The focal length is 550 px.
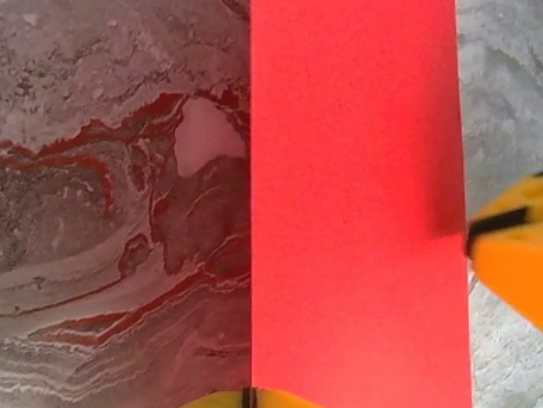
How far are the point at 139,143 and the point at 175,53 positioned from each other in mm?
23

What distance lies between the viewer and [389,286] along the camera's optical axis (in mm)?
189

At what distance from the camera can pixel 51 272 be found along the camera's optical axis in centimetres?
11.1

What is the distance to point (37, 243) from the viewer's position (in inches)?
4.28

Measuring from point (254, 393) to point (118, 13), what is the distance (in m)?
0.083

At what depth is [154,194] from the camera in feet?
0.416

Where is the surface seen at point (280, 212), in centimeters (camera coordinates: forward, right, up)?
(15.3, 0.2, -0.2)

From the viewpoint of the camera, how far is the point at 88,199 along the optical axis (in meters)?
0.116

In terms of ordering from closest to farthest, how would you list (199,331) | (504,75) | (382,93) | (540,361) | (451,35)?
1. (199,331)
2. (382,93)
3. (451,35)
4. (504,75)
5. (540,361)

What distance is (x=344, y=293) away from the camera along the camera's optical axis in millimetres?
173

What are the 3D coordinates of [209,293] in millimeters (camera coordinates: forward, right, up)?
(140, -16, -23)

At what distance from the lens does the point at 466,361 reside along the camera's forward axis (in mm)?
231

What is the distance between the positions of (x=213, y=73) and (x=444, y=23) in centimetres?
10.6

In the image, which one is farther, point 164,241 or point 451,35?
point 451,35

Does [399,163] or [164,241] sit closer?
[164,241]

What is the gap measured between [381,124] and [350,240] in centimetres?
3.9

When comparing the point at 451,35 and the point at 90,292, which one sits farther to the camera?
the point at 451,35

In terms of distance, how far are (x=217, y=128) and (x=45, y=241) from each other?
5.1 cm

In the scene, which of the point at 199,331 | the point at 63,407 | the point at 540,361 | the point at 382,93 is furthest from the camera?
the point at 540,361

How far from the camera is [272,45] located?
0.147m

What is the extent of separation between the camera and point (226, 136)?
0.460 feet

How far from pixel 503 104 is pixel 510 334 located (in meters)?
0.109

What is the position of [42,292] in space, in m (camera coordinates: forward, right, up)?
(0.110, -0.047, -0.018)
